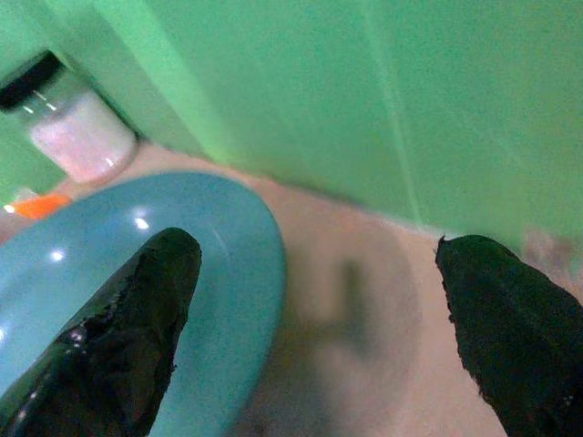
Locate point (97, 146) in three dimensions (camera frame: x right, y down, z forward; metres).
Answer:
(-0.217, -0.076, 0.412)

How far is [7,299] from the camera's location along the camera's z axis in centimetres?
22.4

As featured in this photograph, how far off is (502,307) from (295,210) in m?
0.164

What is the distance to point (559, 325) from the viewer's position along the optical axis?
6.1cm

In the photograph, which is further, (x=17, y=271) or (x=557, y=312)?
(x=17, y=271)

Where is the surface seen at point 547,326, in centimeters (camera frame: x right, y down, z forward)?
(4.3, 1.9, 6.2)

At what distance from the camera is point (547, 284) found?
0.225ft

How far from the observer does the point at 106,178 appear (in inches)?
16.94

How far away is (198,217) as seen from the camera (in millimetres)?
210

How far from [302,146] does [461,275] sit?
0.478ft

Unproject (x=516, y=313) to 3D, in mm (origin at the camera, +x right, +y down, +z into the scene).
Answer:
(42, 18, 68)

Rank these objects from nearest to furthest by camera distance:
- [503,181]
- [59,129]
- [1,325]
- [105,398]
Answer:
[105,398] → [503,181] → [1,325] → [59,129]

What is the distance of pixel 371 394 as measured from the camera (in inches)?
6.13

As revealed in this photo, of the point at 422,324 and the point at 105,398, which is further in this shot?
the point at 422,324

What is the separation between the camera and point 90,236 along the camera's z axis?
0.767 feet

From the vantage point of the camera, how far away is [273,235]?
177 mm

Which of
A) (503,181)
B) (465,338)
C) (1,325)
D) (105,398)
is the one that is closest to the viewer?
(105,398)

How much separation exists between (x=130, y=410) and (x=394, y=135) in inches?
5.40

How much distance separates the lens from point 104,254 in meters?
0.233

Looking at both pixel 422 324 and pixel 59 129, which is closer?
pixel 422 324

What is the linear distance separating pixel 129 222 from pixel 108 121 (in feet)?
0.802

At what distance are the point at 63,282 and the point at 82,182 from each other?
0.229 metres
